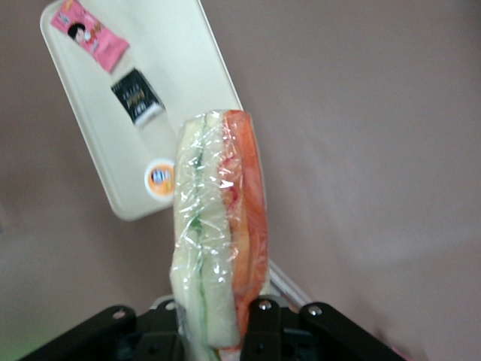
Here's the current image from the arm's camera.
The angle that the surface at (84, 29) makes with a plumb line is 88°.
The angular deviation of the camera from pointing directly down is 9°.
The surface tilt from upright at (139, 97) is 88°.
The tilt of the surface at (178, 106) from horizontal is 1°.
